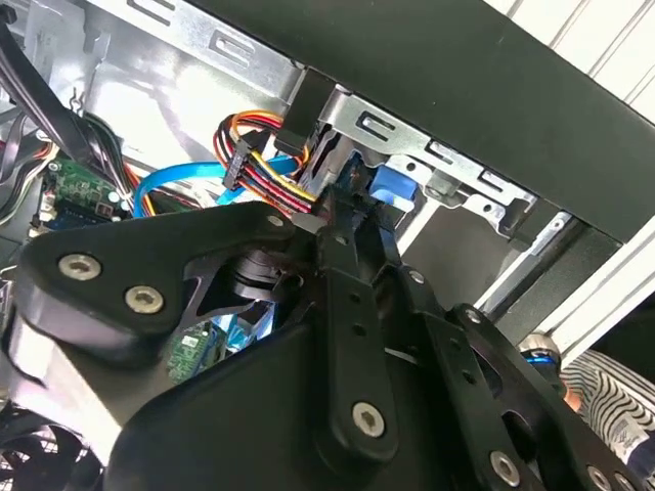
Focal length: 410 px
| farther object (pixel [417, 248] | pixel [462, 259]) | Pixel [417, 248]. |
| closer: pixel [225, 418] or pixel [244, 262] | Pixel [225, 418]. |
| pixel [462, 313] z-depth | 11.8 centimetres. |
| depth to pixel [55, 280] | 6.3 centimetres. |
| distance pixel [462, 259] to pixel [225, 418] | 17.3 centimetres. |
| depth of pixel [167, 331] | 6.6 centimetres. |
